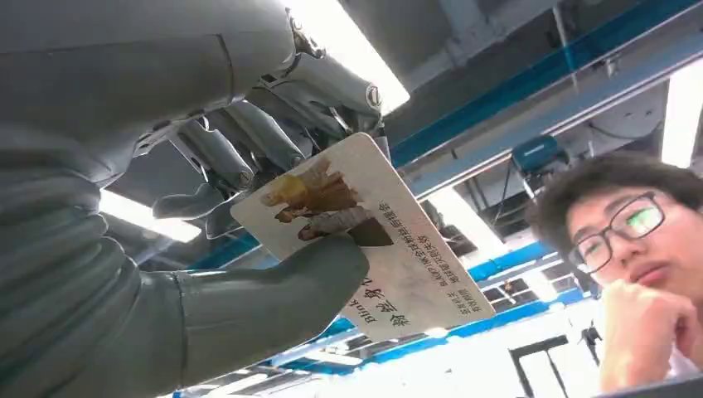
- Depth difference? the surface at (421, 188) vs. the surface at (623, 89).
- 0.66 m
- Could you figure out which of the surface at (463, 220) and the surface at (448, 123) is farther away?
- the surface at (463, 220)
- Tell me the distance from the viewpoint to the surface at (477, 36).
- 1.96 m
- Which is nearer in depth, the surface at (455, 43) or the surface at (470, 227)?
- the surface at (455, 43)
- what is distance between the surface at (463, 220) and the surface at (421, 188)
- 0.52 m
